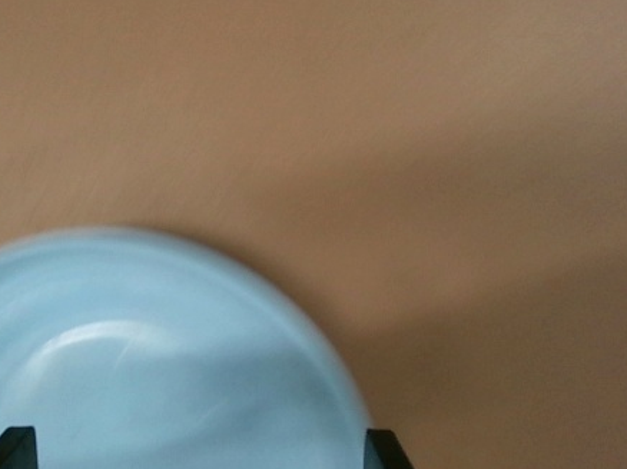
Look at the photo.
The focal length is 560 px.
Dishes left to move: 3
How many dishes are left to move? 3 dishes
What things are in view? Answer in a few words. Light blue dish, brown surface, dark gripper tips
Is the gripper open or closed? The gripper is open.
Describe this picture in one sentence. A blurry close-up shows part of a round, light blue dish on a plain brown surface, with two dark gripper tips at the bottom edge.
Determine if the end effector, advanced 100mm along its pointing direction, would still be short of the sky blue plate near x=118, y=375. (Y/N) N.
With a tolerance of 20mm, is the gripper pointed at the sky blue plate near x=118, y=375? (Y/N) N.
